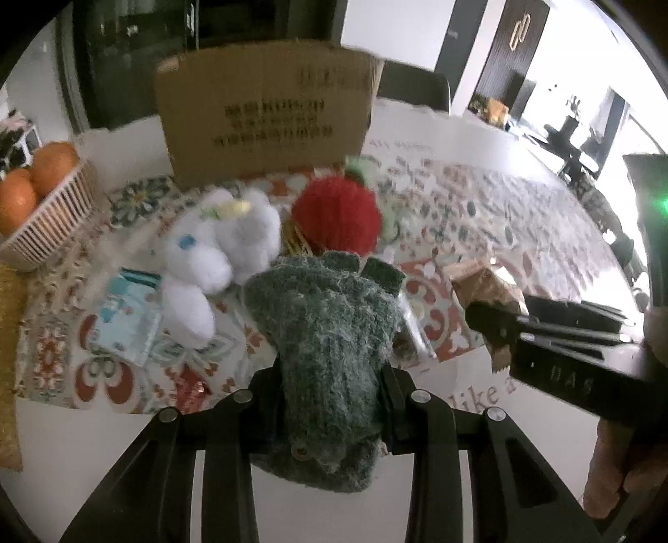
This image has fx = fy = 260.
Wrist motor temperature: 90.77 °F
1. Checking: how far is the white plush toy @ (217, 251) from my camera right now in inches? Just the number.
6.2
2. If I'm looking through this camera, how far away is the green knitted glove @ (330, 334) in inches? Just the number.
3.5
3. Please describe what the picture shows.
A black gripper holds a fuzzy grey-green knitted item in front of assorted objects, while a second gripper is visible at the right.
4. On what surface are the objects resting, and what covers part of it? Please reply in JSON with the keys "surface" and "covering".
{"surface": "white table", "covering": "patterned cloth or mat"}
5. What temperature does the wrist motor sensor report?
The wrist motor sensor reports a temperature of 90.77 °F.
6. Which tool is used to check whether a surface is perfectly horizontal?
A spirit level
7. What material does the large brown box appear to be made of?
The large brown box appears to be made of cardboard.
